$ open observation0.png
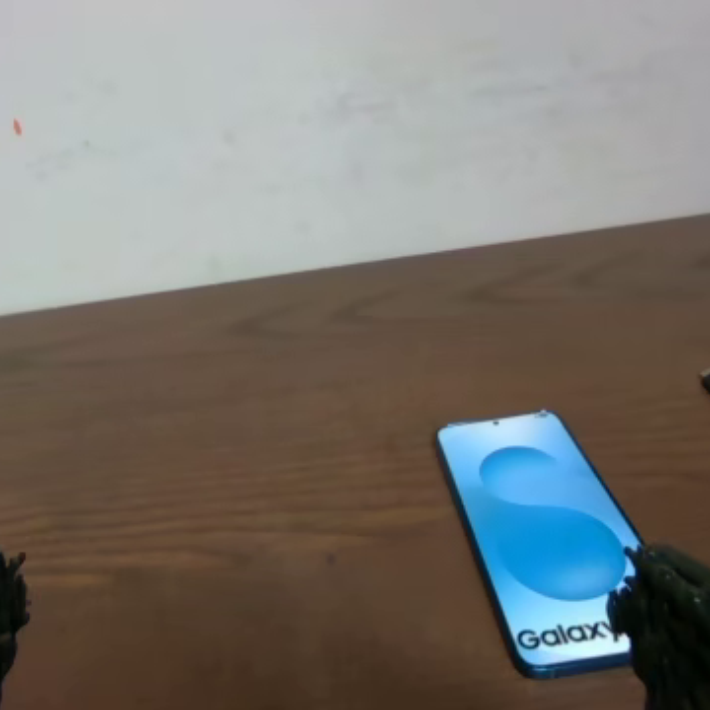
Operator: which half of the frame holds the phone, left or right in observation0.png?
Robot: right
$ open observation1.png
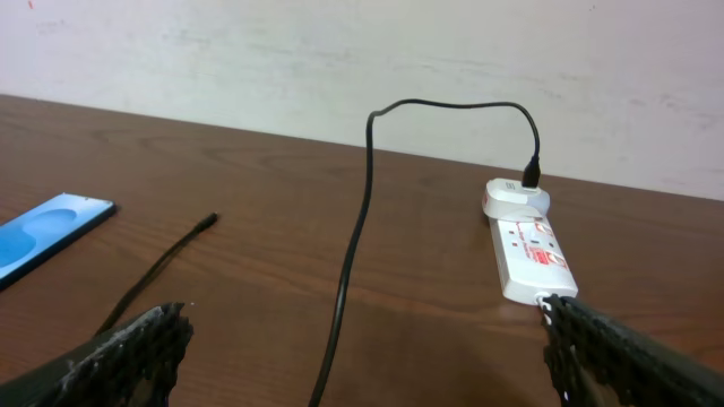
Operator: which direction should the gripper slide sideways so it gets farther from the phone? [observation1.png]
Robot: right
